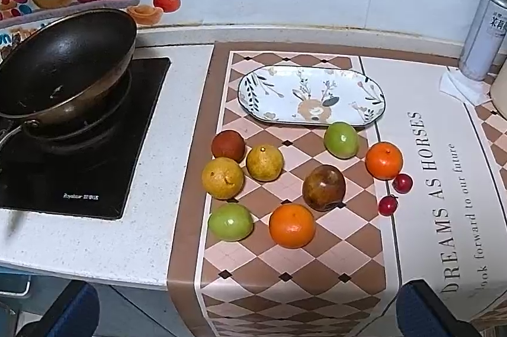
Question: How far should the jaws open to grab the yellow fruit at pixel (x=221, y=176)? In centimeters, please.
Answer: The yellow fruit at pixel (x=221, y=176): about 6.3 cm.

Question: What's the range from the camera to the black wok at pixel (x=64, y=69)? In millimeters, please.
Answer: 682 mm.

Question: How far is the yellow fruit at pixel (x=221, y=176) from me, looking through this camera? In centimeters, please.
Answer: It's 53.4 cm away.

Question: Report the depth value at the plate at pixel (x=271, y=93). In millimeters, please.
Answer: Its depth is about 695 mm.

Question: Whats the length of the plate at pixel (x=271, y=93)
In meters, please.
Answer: Approximately 0.283 m.

